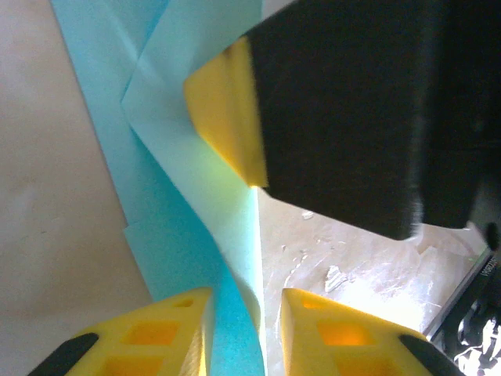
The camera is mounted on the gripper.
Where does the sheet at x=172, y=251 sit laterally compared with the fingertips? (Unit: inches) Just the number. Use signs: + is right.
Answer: -1.0
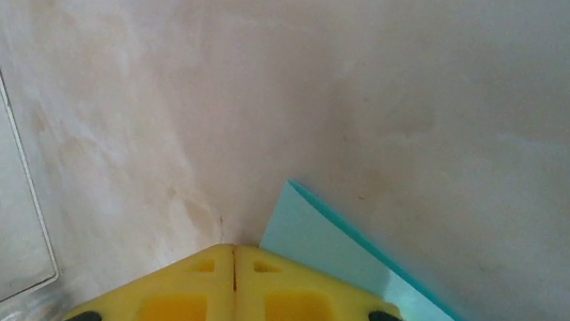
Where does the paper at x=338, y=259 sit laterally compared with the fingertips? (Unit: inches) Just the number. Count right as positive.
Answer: +0.7
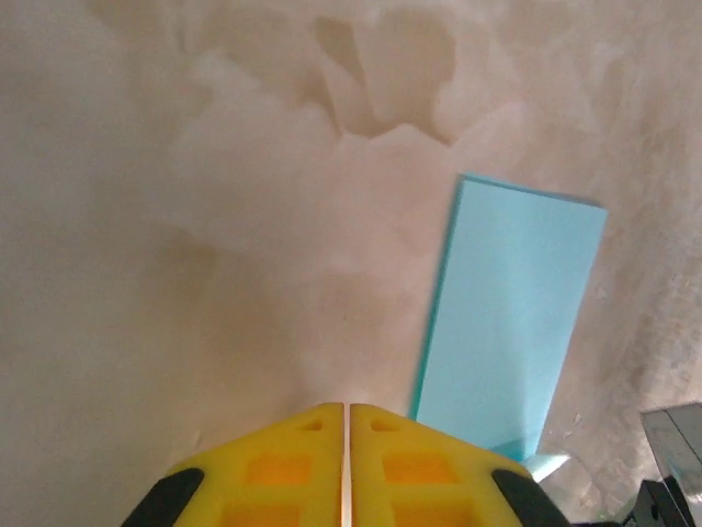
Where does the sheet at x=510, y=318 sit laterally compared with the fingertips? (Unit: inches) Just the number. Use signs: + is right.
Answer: +2.2
